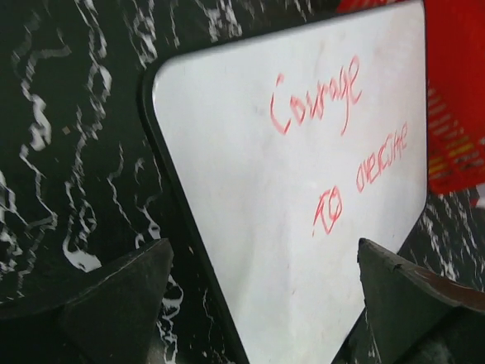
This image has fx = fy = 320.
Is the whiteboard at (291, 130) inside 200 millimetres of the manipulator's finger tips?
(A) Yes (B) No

A

